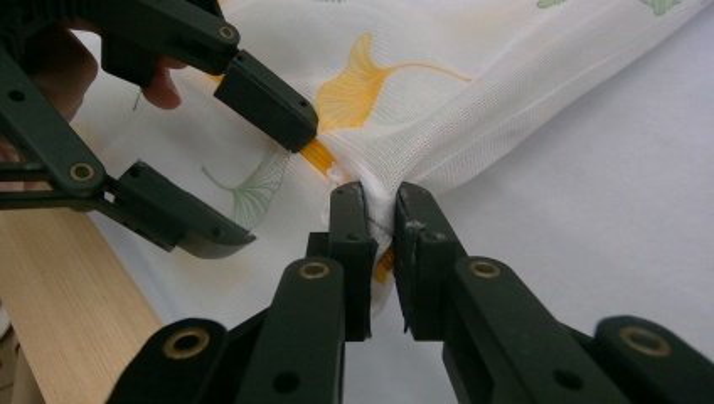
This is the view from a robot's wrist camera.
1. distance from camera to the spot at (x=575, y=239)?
The estimated depth of the spot at (x=575, y=239) from the camera is 145 millimeters.
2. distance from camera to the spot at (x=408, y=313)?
The estimated depth of the spot at (x=408, y=313) from the camera is 84 millimeters.
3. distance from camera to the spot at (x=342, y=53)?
The estimated depth of the spot at (x=342, y=53) from the camera is 189 millimeters.
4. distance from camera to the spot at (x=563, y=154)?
The estimated depth of the spot at (x=563, y=154) from the camera is 160 millimeters.
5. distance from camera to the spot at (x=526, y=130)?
The estimated depth of the spot at (x=526, y=130) from the camera is 149 millimeters.
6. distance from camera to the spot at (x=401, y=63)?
The estimated depth of the spot at (x=401, y=63) from the camera is 179 millimeters.
